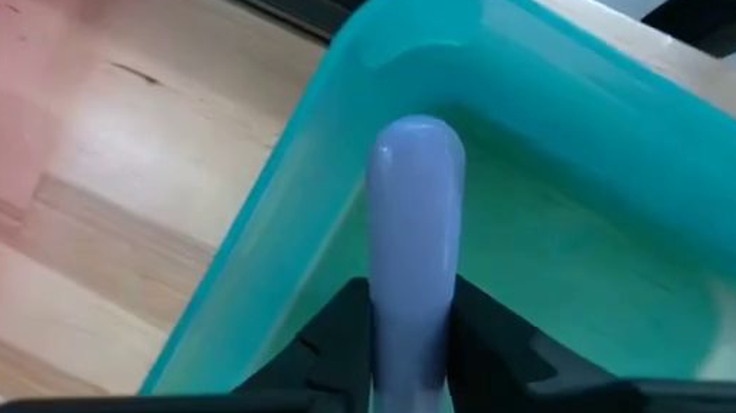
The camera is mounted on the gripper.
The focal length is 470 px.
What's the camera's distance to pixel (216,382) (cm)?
14.0 cm.
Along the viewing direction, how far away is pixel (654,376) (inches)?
5.2 in.
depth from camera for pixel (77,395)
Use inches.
5.7 in.
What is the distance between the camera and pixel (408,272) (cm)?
8.4 cm.
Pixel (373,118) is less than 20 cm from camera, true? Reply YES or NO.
YES.
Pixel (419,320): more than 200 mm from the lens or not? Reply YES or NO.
NO.
